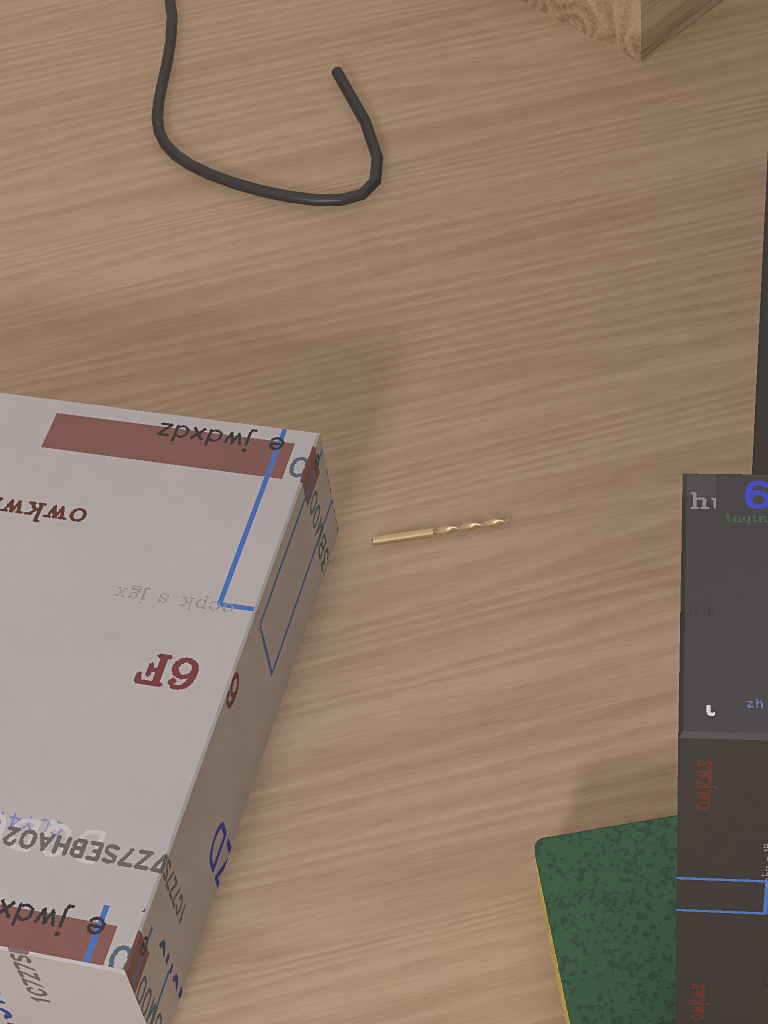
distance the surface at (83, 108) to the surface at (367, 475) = 10 inches.
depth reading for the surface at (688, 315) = 32 inches.
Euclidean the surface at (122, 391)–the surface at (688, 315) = 9 inches.
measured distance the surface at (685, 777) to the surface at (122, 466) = 16 inches.
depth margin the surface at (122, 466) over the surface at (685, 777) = 14 inches.
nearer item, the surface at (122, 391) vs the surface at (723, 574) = The surface at (723, 574).
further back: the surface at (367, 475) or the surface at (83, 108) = The surface at (83, 108).
